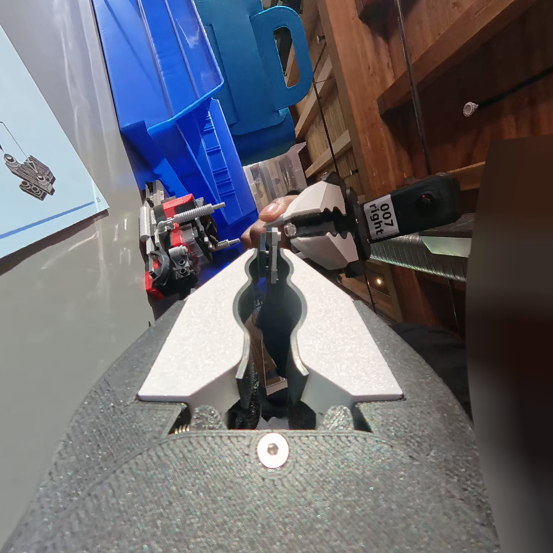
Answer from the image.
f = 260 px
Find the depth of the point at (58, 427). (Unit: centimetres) 8.4
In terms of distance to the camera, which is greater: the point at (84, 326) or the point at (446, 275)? point at (446, 275)
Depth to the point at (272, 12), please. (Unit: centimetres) 53.3
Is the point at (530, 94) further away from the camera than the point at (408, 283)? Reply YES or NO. NO
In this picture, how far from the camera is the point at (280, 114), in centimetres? 58.7
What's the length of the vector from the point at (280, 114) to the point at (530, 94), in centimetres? 283.1
